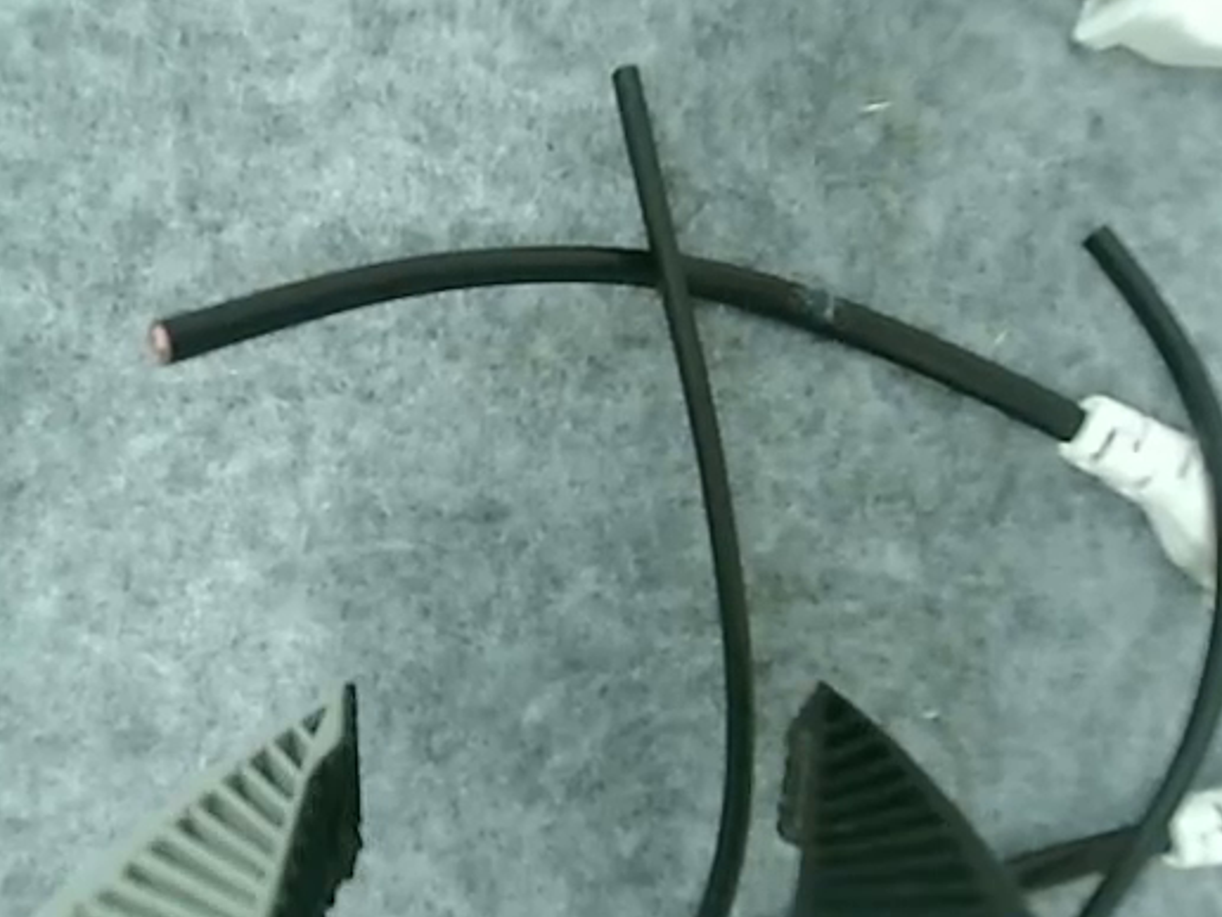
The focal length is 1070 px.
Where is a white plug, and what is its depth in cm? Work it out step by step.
Location: (1123, 446)
Edge pixels: (1080, 404), (1213, 529)
Apparent span = sqrt((1213 - 1080)^2 + (529 - 404)^2) = 183 px
Real span: about 2.5 cm
Distance from the camera = focal length * real span / apparent span = 1070 * 2.5 / 183 = 14.6 cm
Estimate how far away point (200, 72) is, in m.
0.132
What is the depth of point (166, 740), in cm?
13.7
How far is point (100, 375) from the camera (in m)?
0.133
